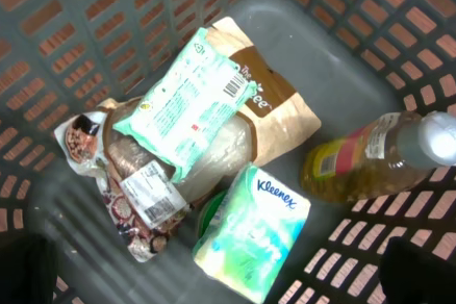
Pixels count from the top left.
Does the white barcode label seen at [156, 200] lie farther from the camera than the grey basket seen at [36, 29], or closer to it?
=> Farther
The oil bottle is where the grey basket seen at [36, 29] has to end up. Which way does it move, left or right?
=> Right
To bring the green wipes pack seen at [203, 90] to the oil bottle, should the robot move it toward the left or the right side of the image?
=> Right
The grey basket seen at [36, 29] stays where it is. Does the white barcode label need to be moved left or right to reach it?
=> Left
To be placed on the white barcode label, does the grey basket seen at [36, 29] have to go down or up in the frame?
=> Down
Vertical direction only, in the image: which way is the green wipes pack from the white barcode label, up or down?
=> Up
Depth from the camera, the grey basket seen at [36, 29] as reference: is the green wipes pack closer or farther?
=> Farther
